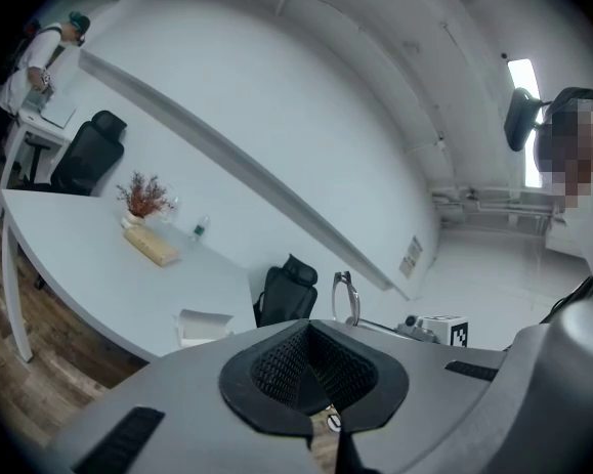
For this image, determine the depth of the surface at (440, 202).

192.1 cm

For this image, determine the depth of the surface at (223, 309).

54.2 cm

Could you figure out which of the surface at (209, 225) and the surface at (173, 297) is farther away?

The surface at (209, 225)

Does the surface at (206, 284) appear deeper in the image than the surface at (242, 227)? Write 1 for yes and 0 for no.

0

